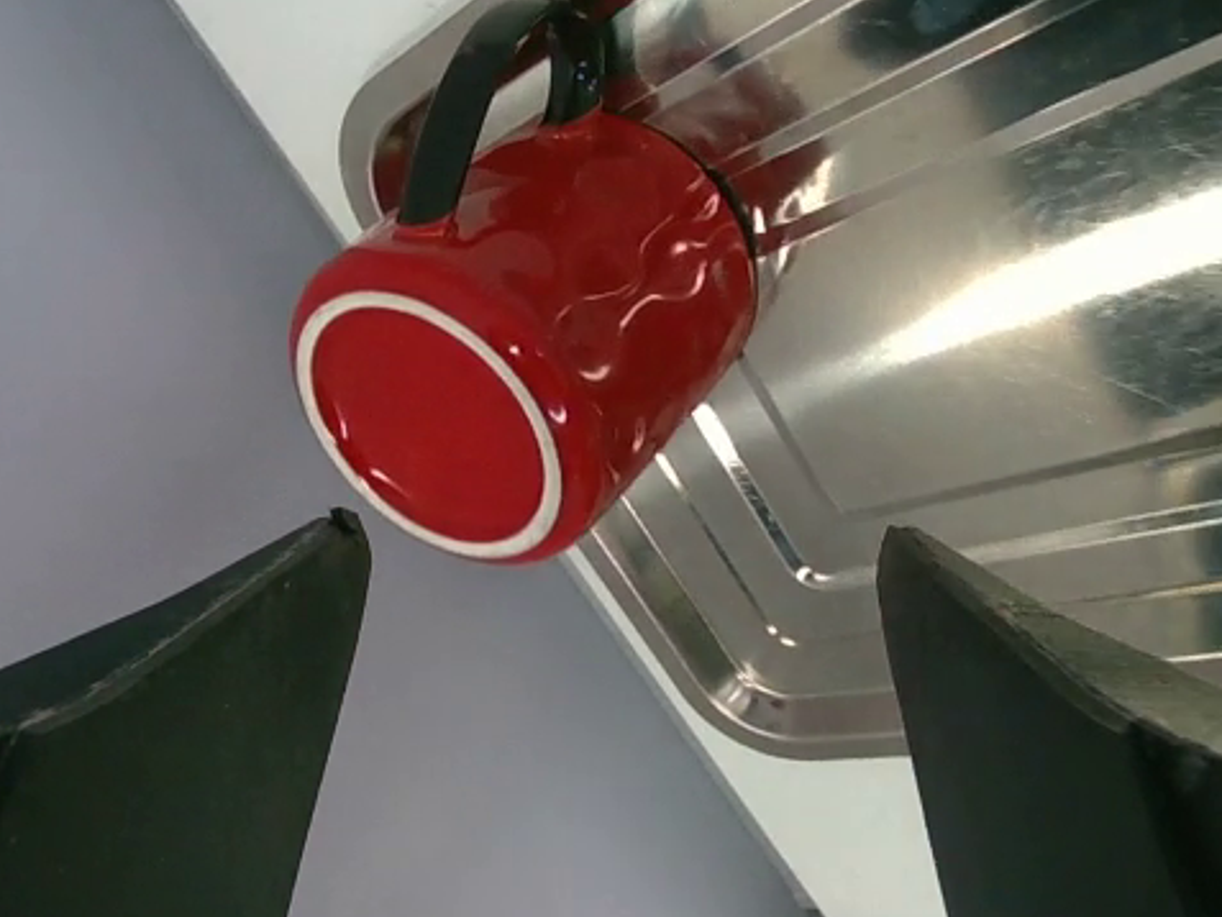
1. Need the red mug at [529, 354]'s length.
I make the red mug at [529, 354] about 11.2 centimeters.
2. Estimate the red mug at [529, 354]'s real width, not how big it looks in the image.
The red mug at [529, 354]: about 7.7 centimeters.
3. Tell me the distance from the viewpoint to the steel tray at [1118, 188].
Estimated at 21.4 centimeters.
